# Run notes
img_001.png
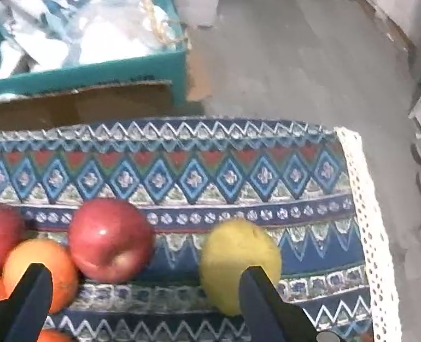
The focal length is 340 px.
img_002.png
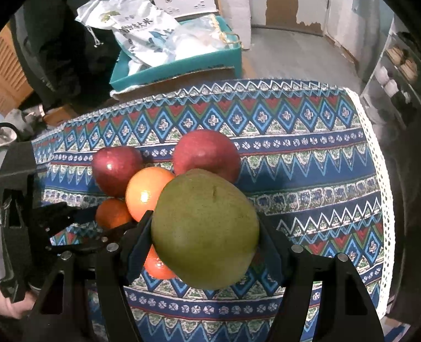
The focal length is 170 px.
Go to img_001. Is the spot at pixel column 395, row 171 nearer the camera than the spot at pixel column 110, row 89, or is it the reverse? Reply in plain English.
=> Of the spot at pixel column 395, row 171 and the spot at pixel column 110, row 89, nearest the camera position is the spot at pixel column 110, row 89.
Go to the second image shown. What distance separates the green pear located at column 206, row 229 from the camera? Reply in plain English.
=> From where the picture was taken, the green pear located at column 206, row 229 is about 83 mm away.
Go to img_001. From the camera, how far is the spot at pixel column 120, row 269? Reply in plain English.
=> The camera is separated from the spot at pixel column 120, row 269 by 255 mm.
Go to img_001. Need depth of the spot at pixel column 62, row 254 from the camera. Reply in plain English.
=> Along the camera's viewing axis, the spot at pixel column 62, row 254 is 245 mm out.
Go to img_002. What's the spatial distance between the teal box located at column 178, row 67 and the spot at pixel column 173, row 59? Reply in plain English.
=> The real-world distance between the teal box located at column 178, row 67 and the spot at pixel column 173, row 59 is approximately 52 mm.
